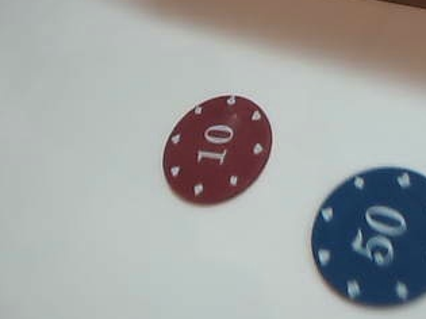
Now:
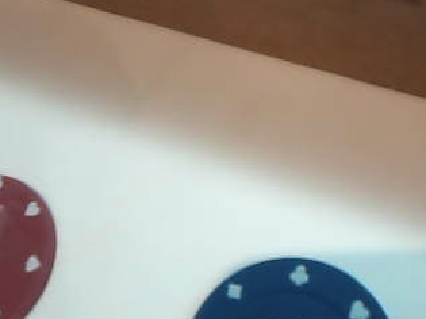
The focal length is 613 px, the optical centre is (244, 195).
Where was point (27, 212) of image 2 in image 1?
[253, 118]
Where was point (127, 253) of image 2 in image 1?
[320, 140]
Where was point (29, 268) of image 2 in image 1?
[255, 151]
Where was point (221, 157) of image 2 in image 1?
[385, 76]
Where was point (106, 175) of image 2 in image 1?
[304, 92]
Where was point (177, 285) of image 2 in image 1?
[354, 158]
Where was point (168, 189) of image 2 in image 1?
[347, 99]
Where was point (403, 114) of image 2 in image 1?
out of view
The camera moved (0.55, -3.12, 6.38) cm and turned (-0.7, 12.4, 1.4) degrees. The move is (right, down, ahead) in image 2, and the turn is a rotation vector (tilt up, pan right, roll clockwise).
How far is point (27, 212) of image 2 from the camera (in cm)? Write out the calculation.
Same point in image 1: (253, 118)
Lens distortion: small
With the camera's turn undone = (253, 118) rotated by (0.7, -12.4, -1.4) degrees = (116, 110)
Shift in y = 110 - 212 = -102 px
Pixels from centre = 110 - 195 = -85 px
Depth = (focal length · move down - pixels from centre · move ahead) / shift = (613 · (-3.12) - (-85) · 6.38) / (-102) = (-1912.56 - (-542.3)) / (-102) = -1370.26 / (-102) = 13.4 cm
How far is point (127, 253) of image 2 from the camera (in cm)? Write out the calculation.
Same point in image 1: (320, 140)
Lens distortion: small
With the camera's turn undone = (320, 140) rotated by (0.7, -12.4, -1.4) degrees = (185, 132)
Shift in y = 132 - 253 = -121 px
Pixels from centre = 132 - 195 = -63 px
Depth = (focal length · move down - pixels from centre · move ahead) / shift = (613 · (-3.12) - (-63) · 6.38) / (-121) = (-1912.56 - (-401.94)) / (-121) = -1510.62 / (-121) = 12.5 cm
